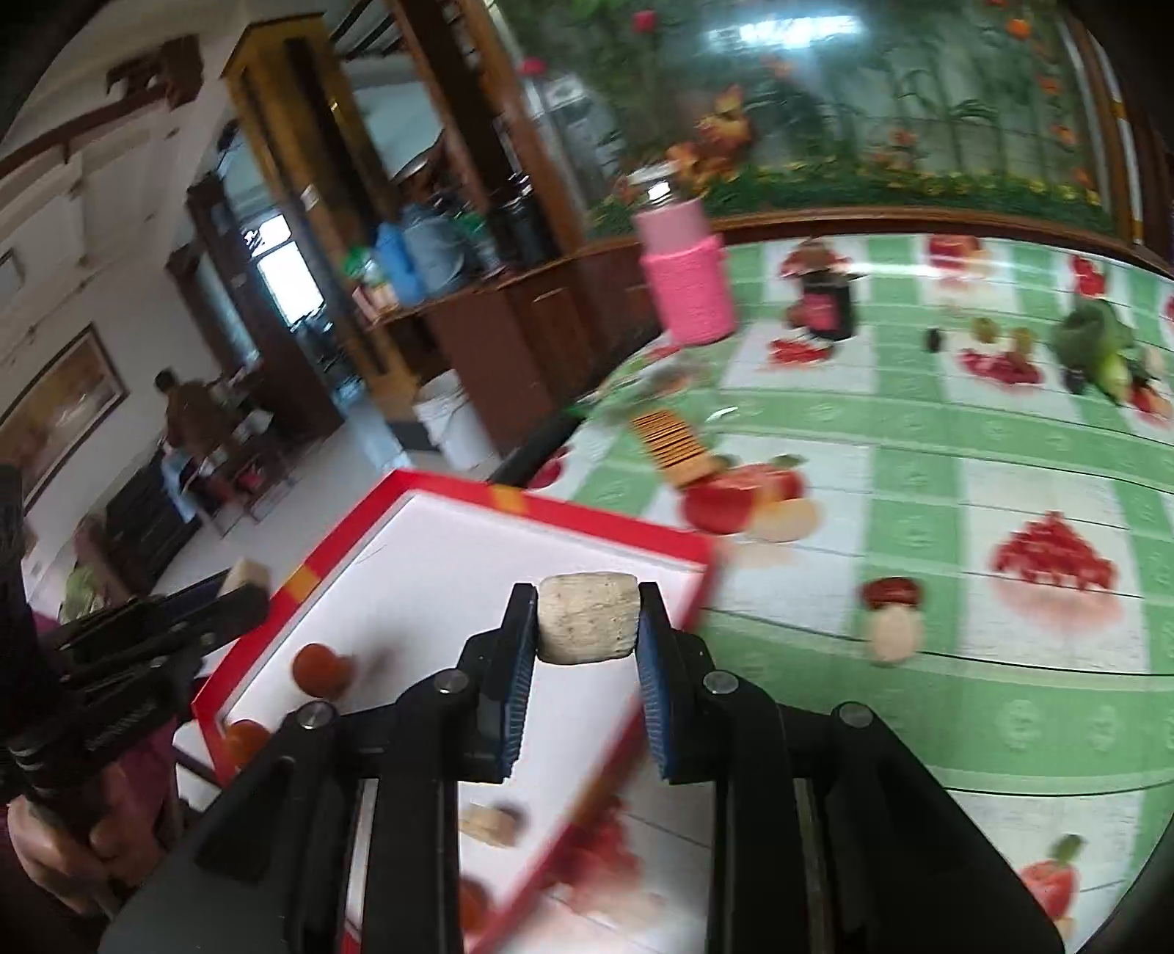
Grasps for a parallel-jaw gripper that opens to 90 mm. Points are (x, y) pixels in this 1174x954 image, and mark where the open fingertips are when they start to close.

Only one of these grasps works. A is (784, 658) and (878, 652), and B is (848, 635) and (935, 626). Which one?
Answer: B

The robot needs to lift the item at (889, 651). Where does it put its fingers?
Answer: [[842, 620], [937, 633]]

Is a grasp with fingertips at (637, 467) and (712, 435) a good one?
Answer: Yes

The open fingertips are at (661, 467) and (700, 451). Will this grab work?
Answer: No

